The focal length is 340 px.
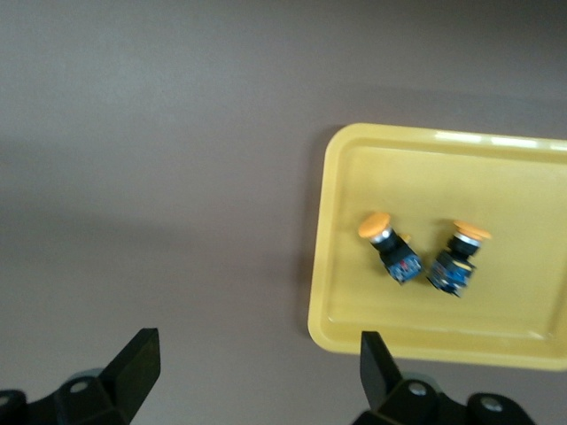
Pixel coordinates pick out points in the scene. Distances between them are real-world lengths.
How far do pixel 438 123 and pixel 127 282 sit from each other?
0.412m

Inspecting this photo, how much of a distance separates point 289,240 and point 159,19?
0.277 metres

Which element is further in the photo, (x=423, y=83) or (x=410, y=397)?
(x=423, y=83)

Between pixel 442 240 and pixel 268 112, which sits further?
pixel 442 240

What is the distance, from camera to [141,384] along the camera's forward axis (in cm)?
13.1

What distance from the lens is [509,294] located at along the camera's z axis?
41.5 centimetres

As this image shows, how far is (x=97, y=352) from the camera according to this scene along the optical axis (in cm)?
44.7

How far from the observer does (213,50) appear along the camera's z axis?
0.362 m

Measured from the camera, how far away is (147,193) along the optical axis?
39.9cm

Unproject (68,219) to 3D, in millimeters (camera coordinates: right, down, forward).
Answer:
(-261, 6, 408)

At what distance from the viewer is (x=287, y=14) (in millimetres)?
353

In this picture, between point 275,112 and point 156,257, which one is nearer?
point 275,112

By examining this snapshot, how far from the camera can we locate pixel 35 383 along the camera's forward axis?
0.460 metres

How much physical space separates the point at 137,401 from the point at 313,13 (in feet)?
1.205

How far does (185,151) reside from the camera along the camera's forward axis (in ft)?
1.269

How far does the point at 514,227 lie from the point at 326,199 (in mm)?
226

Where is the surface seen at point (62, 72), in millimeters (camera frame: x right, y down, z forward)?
(-244, -155, 371)

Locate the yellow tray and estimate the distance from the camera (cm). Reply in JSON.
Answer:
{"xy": [346, 301], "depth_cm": 42.3}
